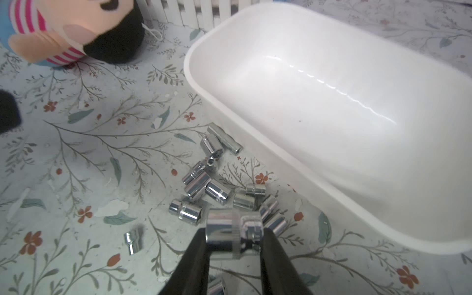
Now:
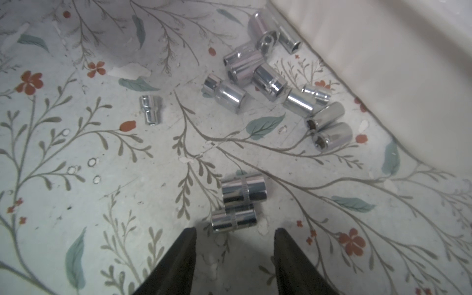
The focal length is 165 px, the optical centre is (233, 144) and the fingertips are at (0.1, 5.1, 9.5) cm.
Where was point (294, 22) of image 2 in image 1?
[230, 135]
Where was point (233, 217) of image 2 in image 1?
out of view
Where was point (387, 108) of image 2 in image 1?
[309, 197]
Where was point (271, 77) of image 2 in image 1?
[219, 190]
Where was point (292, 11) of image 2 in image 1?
[227, 130]
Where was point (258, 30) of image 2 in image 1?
[207, 149]
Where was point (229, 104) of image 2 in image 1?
[190, 220]
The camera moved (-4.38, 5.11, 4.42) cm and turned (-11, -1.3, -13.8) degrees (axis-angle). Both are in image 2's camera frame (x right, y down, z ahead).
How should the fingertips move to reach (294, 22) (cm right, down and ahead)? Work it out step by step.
In image 1: (230, 135)
Lens distortion: small, but non-square pixels can throw off triangulation
Estimated depth ≈ 13.9 cm
Right of the camera ≈ 5.1 cm
Down from the camera ≈ -9.6 cm
From the fingertips = (right, down, depth) − fingertips = (5.1, -9.6, 13.9) − (0.1, 5.1, 9.5) = (5.0, -14.7, 4.4) cm
Would closing now pinch that exact spot? no
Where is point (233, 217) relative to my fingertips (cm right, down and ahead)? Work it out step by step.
In image 1: out of view, so can't triangulate
Estimated depth ≈ 9.6 cm
Right of the camera ≈ 0.0 cm
Down from the camera ≈ 3.9 cm
From the fingertips = (right, down, depth) − fingertips = (0.0, 3.9, 9.6) − (0.1, 5.1, 9.5) = (-0.1, -1.2, 0.1) cm
Would closing now pinch that exact spot? maybe
